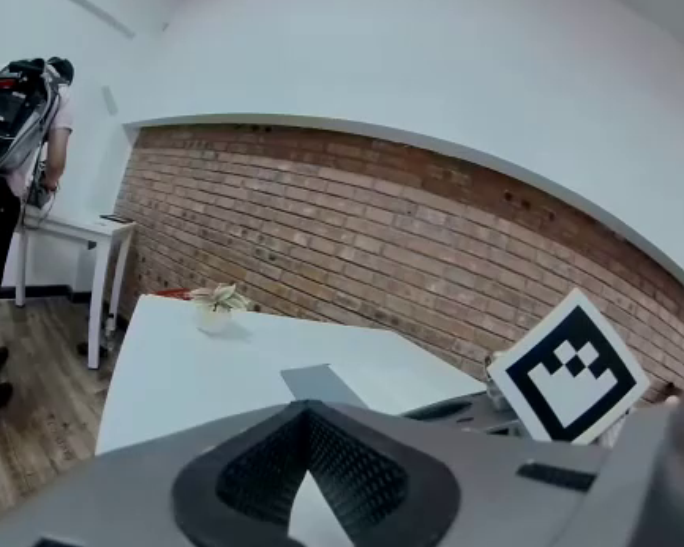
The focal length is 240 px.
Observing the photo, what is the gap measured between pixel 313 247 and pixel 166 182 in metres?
1.050

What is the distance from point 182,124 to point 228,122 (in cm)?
41.1

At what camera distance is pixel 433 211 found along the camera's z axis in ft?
2.840

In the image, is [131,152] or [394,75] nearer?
[394,75]

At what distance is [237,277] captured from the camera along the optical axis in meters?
1.017

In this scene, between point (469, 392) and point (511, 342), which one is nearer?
point (469, 392)

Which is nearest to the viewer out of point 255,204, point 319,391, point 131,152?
point 319,391

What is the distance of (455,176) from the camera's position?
33.43 inches

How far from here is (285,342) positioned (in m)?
0.439

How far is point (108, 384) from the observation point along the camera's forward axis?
0.739 metres

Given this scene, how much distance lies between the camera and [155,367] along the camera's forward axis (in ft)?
0.704

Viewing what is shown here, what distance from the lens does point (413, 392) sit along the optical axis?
42.6 cm

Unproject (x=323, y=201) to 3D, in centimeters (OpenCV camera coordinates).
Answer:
(-7.3, -29.4, 94.9)

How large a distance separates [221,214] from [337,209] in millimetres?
575

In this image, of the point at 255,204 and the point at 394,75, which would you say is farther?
the point at 255,204

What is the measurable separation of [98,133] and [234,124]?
3.719 feet

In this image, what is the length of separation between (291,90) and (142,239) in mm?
1233

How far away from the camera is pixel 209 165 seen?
3.540 feet

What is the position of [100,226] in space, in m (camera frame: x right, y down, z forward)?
(-1.059, -0.218, 0.725)

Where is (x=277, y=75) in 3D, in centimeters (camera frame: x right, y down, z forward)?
(-25.3, -88.6, 85.2)

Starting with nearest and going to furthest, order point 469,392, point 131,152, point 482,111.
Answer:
1. point 469,392
2. point 482,111
3. point 131,152

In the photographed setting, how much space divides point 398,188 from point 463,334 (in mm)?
586

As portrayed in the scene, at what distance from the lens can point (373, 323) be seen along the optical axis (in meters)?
0.896
